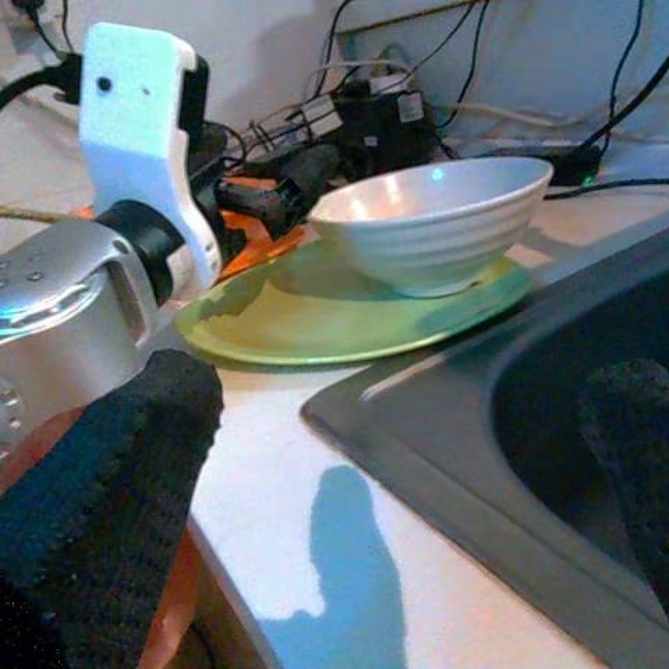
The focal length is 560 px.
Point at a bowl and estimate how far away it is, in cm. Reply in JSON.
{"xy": [432, 222], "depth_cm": 30.2}
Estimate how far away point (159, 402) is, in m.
0.079
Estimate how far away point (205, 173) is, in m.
0.265
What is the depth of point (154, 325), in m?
0.250
